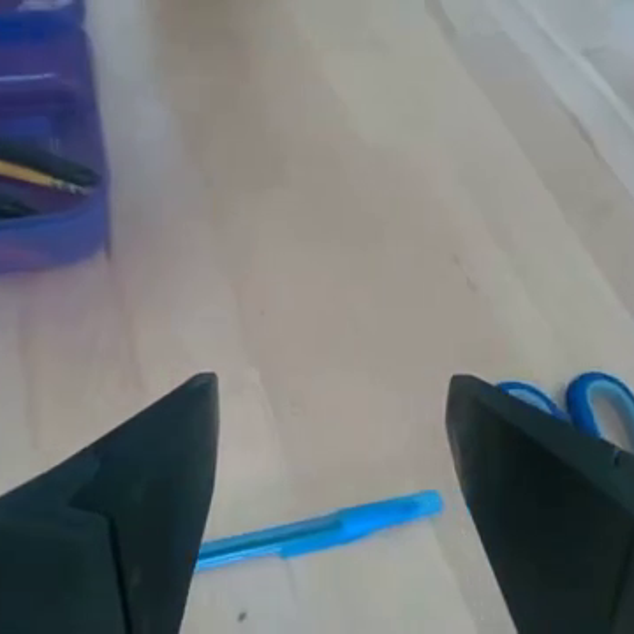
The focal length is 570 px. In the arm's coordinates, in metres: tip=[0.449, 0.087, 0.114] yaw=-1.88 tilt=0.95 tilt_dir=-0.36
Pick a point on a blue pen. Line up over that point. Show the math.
Blue pen: pixel (319, 530)
Spot straight below the gripper: (286, 546)
Gap right in the picture ~ 0.013 m
Gap up in the picture ~ 0.006 m
Picture right, in the arm's axes = (cos(yaw), sin(yaw)) = (cos(-1.88), sin(-1.88)) = (-0.304, -0.953)
Picture up, in the arm's axes = (-sin(yaw), cos(yaw)) = (0.953, -0.304)
Move = gap right * picture right + gap up * picture up = 0.013 * (-0.304, -0.953) + 0.006 * (0.953, -0.304) = (0.002, -0.014) m
Goal = tip + move = (0.449, 0.087) + (0.002, -0.014) = (0.451, 0.073) m
Distance to move = sqrt(0.002**2 + (-0.014)**2) = 0.014 m
Lined up to begin with (within 0.02 m)? 0.014 < 0.02, so yes
